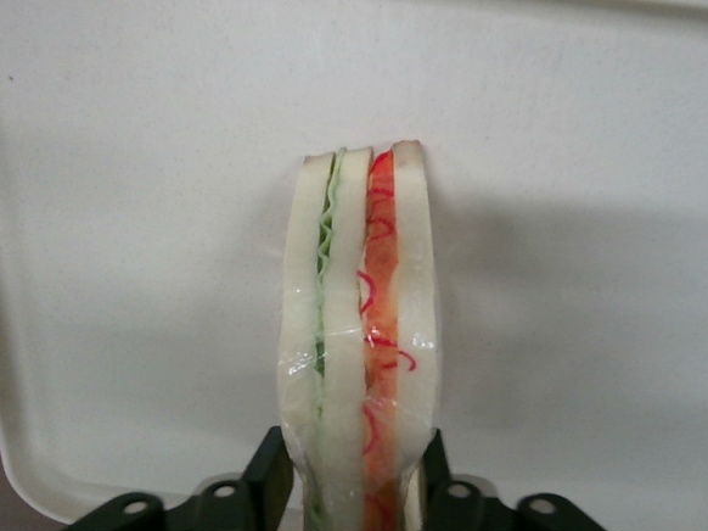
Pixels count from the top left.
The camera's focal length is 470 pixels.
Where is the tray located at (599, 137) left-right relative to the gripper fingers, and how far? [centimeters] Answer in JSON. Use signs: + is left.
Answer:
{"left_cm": -9.2}
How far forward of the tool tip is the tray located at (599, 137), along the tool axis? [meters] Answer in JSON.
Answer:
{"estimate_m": 0.035}
